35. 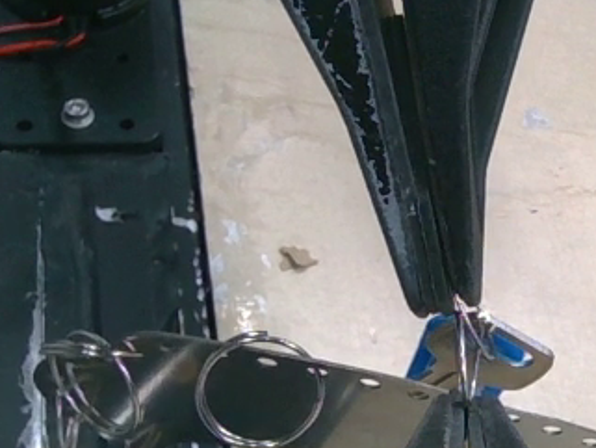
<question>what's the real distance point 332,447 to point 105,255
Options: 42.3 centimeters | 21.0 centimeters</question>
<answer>21.0 centimeters</answer>
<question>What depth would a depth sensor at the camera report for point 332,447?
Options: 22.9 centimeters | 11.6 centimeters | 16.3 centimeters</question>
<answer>16.3 centimeters</answer>
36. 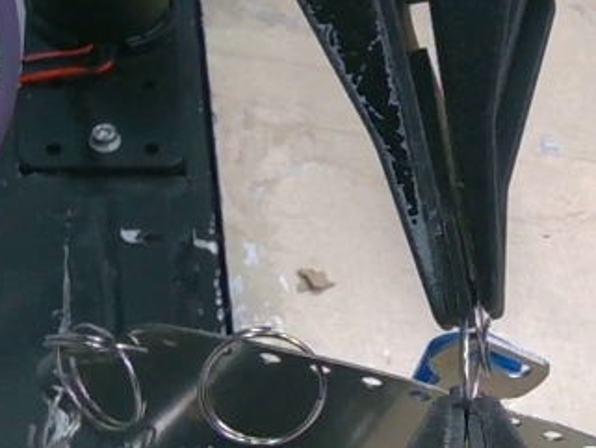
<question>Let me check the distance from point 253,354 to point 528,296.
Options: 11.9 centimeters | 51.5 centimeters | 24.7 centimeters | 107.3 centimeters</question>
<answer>24.7 centimeters</answer>
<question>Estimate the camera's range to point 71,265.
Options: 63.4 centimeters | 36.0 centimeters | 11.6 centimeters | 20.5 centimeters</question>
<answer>36.0 centimeters</answer>
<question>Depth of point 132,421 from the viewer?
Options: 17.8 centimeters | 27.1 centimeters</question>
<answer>17.8 centimeters</answer>
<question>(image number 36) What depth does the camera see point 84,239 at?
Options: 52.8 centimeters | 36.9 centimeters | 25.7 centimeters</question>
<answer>36.9 centimeters</answer>
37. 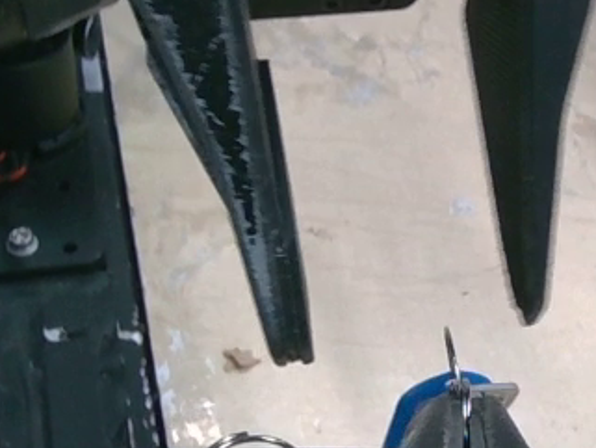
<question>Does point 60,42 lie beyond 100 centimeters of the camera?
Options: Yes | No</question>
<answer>No</answer>
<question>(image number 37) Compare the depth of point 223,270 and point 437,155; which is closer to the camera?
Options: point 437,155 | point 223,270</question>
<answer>point 223,270</answer>
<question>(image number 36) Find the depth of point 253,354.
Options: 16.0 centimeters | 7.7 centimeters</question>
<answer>16.0 centimeters</answer>
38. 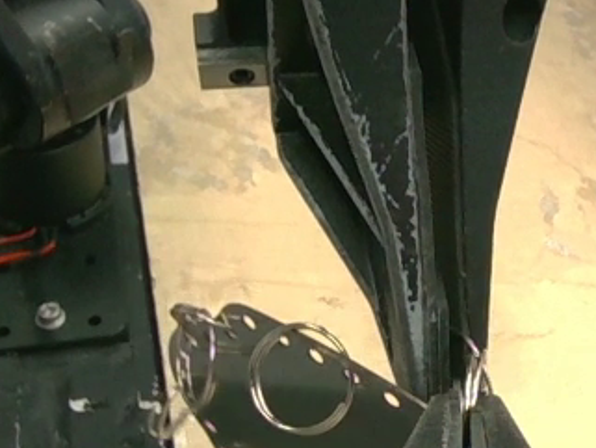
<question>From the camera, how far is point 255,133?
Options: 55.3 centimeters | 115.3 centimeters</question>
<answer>55.3 centimeters</answer>
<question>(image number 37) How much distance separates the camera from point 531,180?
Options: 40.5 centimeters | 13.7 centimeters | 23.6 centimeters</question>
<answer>13.7 centimeters</answer>
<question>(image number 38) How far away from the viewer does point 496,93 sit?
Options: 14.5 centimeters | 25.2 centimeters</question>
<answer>14.5 centimeters</answer>
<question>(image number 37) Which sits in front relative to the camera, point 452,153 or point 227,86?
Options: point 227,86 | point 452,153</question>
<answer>point 227,86</answer>
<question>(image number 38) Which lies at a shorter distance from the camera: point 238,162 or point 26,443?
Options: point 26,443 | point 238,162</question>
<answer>point 26,443</answer>
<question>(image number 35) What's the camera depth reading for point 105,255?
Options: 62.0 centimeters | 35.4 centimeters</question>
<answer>35.4 centimeters</answer>
